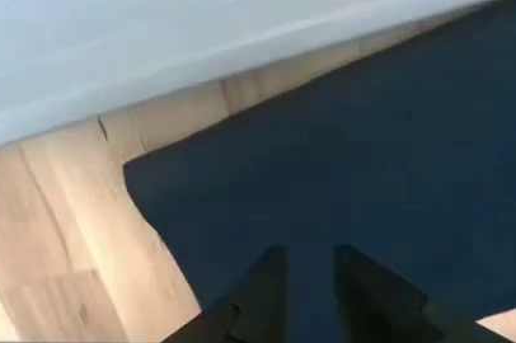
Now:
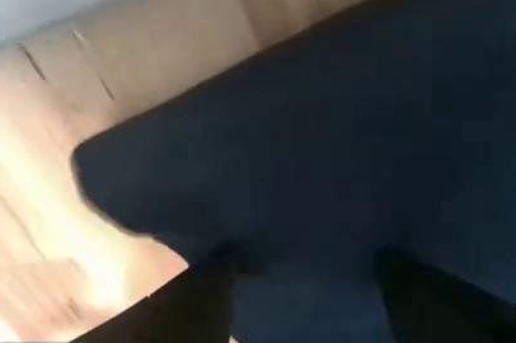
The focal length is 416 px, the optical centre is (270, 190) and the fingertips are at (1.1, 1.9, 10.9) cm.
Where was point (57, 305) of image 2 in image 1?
[71, 315]
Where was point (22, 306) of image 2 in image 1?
[42, 320]
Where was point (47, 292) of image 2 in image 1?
[67, 303]
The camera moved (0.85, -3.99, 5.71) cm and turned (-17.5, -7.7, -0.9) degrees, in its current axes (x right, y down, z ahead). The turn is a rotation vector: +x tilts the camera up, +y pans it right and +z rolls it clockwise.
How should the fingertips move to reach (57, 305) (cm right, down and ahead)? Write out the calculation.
Same point in image 1: (71, 315)
Lens distortion: small
Corrected for the turn = (71, 315) rotated by (17.5, 7.7, 0.9) degrees = (142, 179)
Shift in y = 179 - 305 = -126 px
Pixels from centre = 179 - 190 = -11 px
Depth = (focal length * move down - pixels from centre * move ahead) / shift = (416 * (-3.99) - (-11) * 5.71) / (-126) = (-1659.84 - (-62.81)) / (-126) = -1597.03 / (-126) = 12.7 cm
Right of the camera = (x - centre x) * depth / focal length = (57 - 270) * 12.7 / 416 = -6.5 cm
Down from the camera = (y - centre y) * depth / focal length = (305 - 190) * 12.7 / 416 = 3.5 cm
From the fingertips = (right, down, depth) - fingertips = (-6.5, 3.5, 12.7) - (1.1, 1.9, 10.9) = (-7.6, 1.6, 1.8) cm
Between the fingers? no
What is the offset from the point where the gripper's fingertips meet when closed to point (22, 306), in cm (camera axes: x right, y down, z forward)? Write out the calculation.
Same point in image 1: (42, 320)
Lens distortion: small
Corrected for the turn = (42, 320) rotated by (17.5, 7.7, 0.9) degrees = (117, 182)
Shift in y = 182 - 306 = -124 px
Pixels from centre = 182 - 190 = -8 px
Depth = (focal length * move down - pixels from centre * move ahead) / shift = (416 * (-3.99) - (-8) * 5.71) / (-124) = (-1659.84 - (-45.68)) / (-124) = -1614.16 / (-124) = 13.0 cm
Right of the camera ~ -7.9 cm
Down from the camera ~ 3.7 cm
From the fingertips = (right, down, depth) - fingertips = (-7.9, 3.7, 13.0) - (1.1, 1.9, 10.9) = (-9.0, 1.8, 2.1) cm
Between the fingers? no
